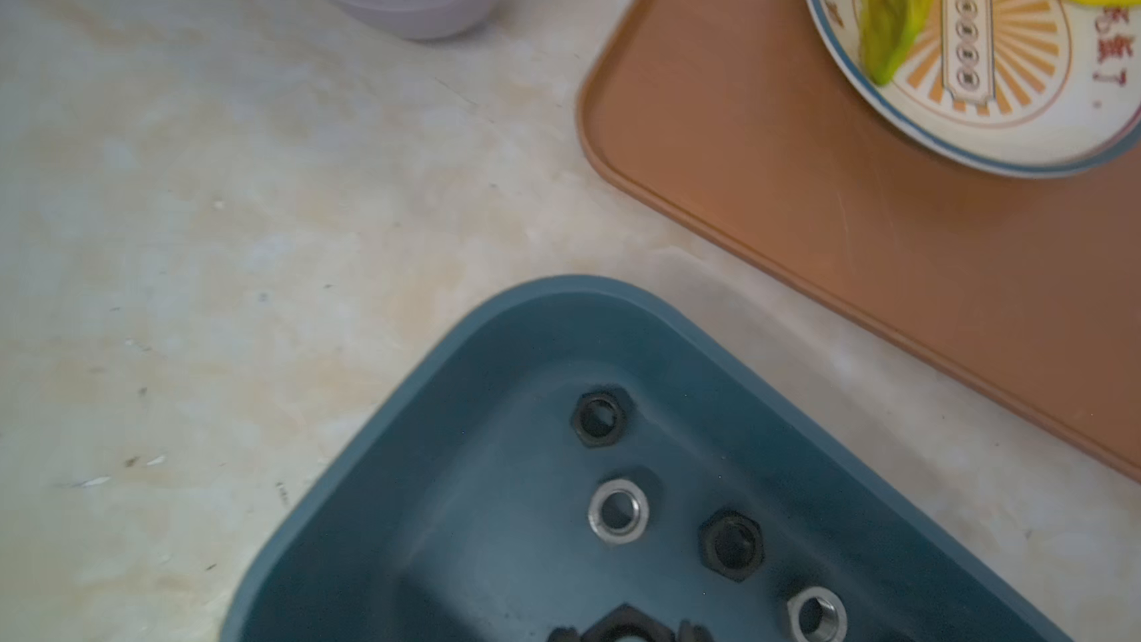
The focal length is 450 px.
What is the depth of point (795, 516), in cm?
18.6
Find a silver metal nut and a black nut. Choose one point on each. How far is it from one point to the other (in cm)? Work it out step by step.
Silver metal nut: pixel (818, 612), depth: about 18.6 cm
Black nut: pixel (728, 534), depth: about 18.3 cm
Gap in the image plane: about 4.9 cm
Depth gap = 18.6 - 18.3 = 0.3 cm
Distance = sqrt(gap in the image plane^2 + depth gap^2) = sqrt(4.9^2 + 0.3^2) = 4.9 cm
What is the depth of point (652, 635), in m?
0.087
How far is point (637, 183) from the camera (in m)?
0.208
